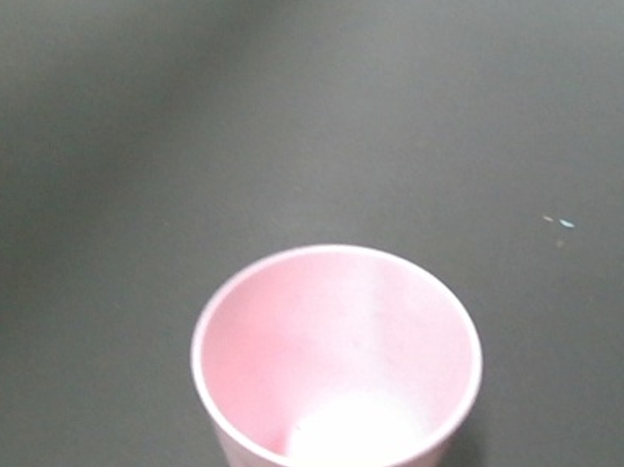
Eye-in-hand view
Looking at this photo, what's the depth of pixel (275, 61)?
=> Approximately 46.0 centimetres.
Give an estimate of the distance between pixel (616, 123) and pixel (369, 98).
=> They're about 17.0 centimetres apart.
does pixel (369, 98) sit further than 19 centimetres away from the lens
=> Yes.
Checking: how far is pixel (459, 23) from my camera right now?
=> It's about 52.7 centimetres away.
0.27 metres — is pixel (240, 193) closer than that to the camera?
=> No.
